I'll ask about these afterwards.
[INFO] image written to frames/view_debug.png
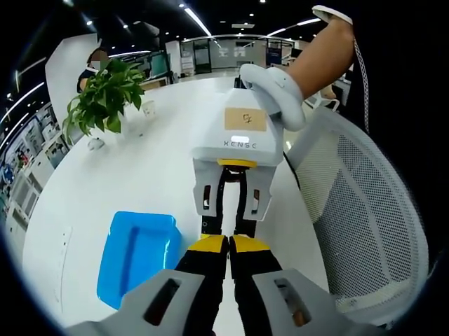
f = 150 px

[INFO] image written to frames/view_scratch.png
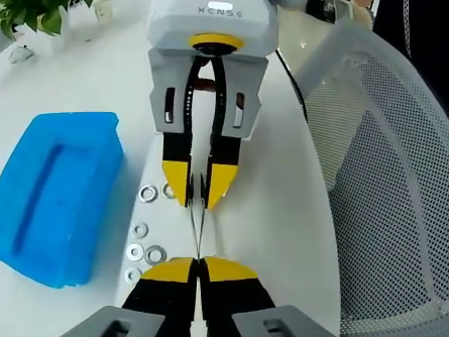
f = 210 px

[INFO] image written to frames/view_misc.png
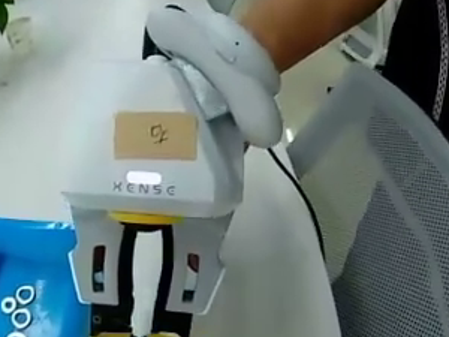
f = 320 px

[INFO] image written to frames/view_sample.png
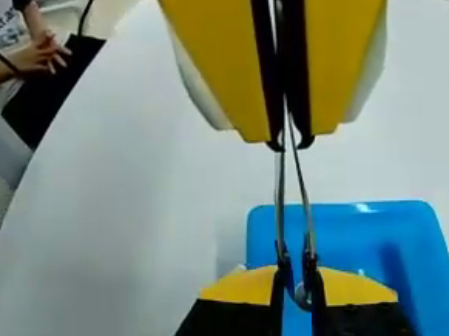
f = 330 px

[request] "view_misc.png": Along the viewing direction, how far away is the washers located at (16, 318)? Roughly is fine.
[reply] 20 cm
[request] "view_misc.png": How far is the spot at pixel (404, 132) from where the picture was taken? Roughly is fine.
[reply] 31 cm
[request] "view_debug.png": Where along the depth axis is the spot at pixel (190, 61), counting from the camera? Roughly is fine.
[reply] 500 cm
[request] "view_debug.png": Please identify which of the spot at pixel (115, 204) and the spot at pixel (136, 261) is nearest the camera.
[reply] the spot at pixel (136, 261)
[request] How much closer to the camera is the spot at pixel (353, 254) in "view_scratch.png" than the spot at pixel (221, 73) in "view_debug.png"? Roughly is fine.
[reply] 478 cm
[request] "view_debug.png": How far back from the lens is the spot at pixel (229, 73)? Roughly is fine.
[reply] 499 cm
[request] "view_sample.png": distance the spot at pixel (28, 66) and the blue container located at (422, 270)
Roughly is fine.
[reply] 90 cm
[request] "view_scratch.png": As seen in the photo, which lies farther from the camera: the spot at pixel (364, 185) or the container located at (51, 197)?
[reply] the spot at pixel (364, 185)
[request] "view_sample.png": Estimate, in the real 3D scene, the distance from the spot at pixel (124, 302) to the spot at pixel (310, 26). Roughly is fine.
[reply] 22 cm
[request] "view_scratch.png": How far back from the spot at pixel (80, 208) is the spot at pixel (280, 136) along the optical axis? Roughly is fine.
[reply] 13 cm
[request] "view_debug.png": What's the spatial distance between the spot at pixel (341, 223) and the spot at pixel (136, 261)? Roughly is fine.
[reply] 38 cm
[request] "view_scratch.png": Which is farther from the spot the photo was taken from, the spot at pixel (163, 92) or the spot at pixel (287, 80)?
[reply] the spot at pixel (287, 80)
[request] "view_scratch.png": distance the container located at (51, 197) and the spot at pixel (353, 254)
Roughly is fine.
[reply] 35 cm
